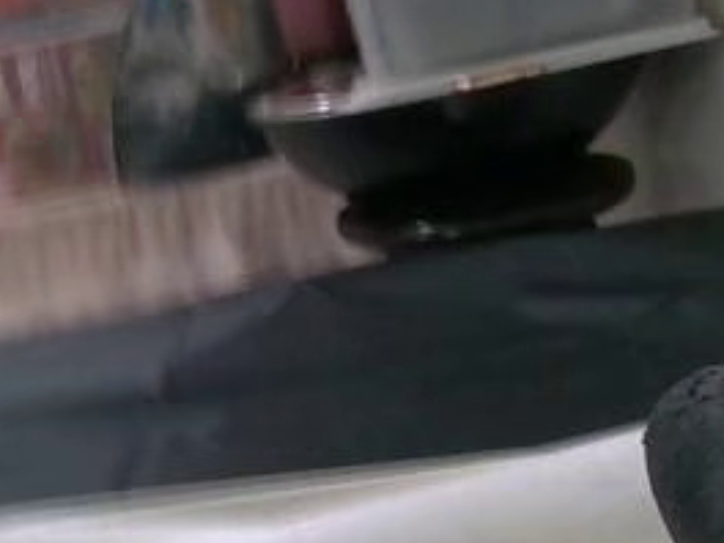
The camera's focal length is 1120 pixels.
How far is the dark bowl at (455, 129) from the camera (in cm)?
95.0
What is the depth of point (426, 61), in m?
0.892
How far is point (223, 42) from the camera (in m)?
1.257
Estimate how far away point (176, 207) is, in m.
1.277
